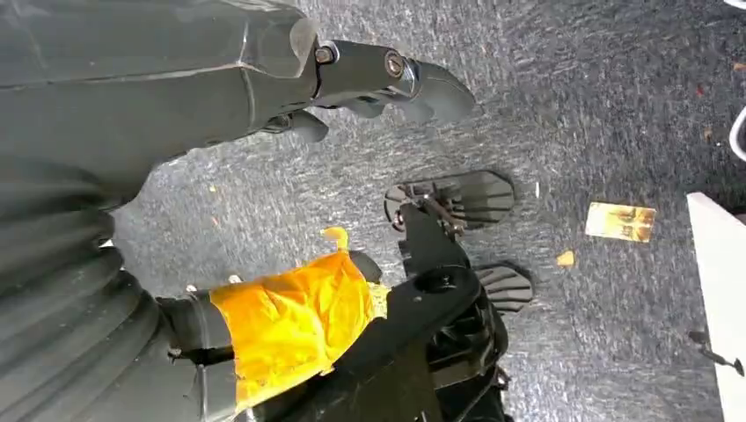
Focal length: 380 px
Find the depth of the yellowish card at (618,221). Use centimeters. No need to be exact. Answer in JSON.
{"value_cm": 57}

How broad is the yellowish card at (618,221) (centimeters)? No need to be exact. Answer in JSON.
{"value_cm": 5}

